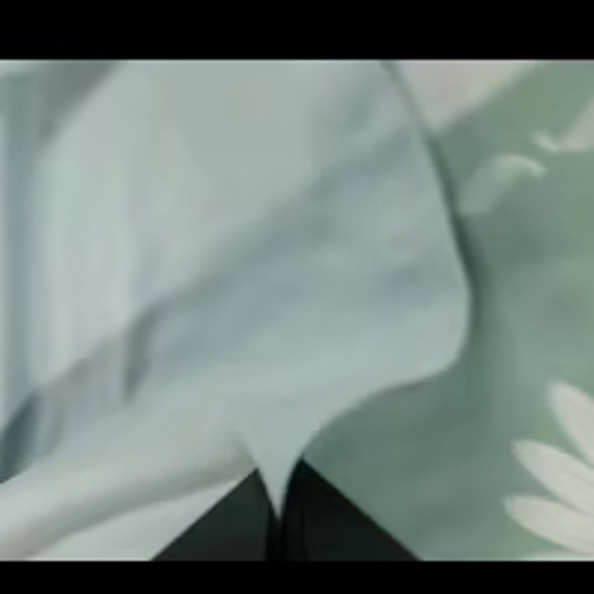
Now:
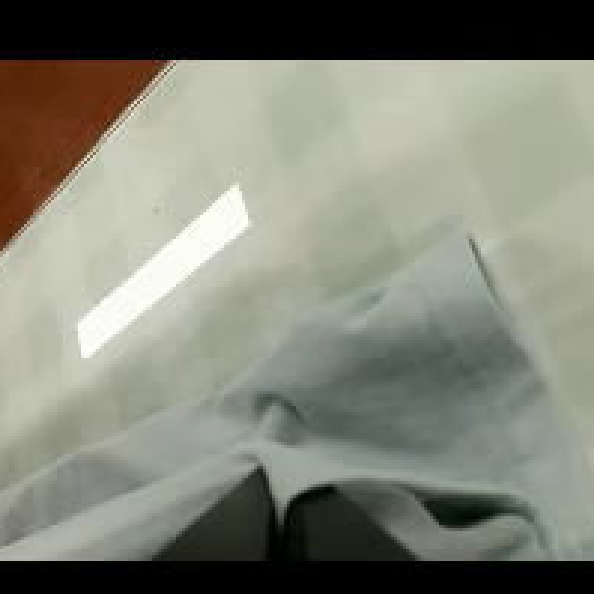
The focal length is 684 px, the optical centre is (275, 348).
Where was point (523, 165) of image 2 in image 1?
out of view
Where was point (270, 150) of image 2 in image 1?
out of view
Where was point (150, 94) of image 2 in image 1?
out of view
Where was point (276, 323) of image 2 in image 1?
out of view
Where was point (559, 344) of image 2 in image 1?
out of view
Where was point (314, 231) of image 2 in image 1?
out of view
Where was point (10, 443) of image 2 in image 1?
out of view
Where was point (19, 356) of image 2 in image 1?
out of view
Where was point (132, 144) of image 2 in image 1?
out of view
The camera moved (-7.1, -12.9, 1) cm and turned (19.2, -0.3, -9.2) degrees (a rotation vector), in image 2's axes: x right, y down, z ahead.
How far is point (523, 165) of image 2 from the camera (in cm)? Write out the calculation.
Match in image 1: out of view, so can't triangulate
Estimated depth ≈ 24.3 cm
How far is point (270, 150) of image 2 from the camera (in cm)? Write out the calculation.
Match in image 1: out of view, so can't triangulate
Estimated depth ≈ 32.3 cm
